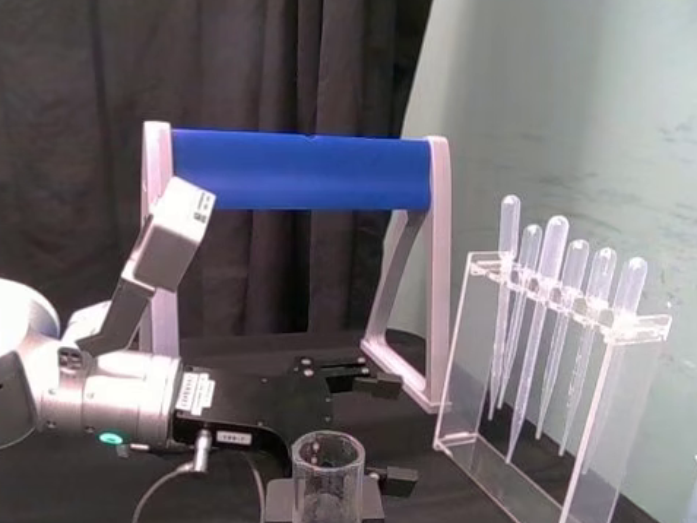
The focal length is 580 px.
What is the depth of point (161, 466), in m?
0.493
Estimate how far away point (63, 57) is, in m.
1.075
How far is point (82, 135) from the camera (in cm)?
111.9
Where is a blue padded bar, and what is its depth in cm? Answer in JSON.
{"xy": [254, 168], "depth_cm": 51.6}
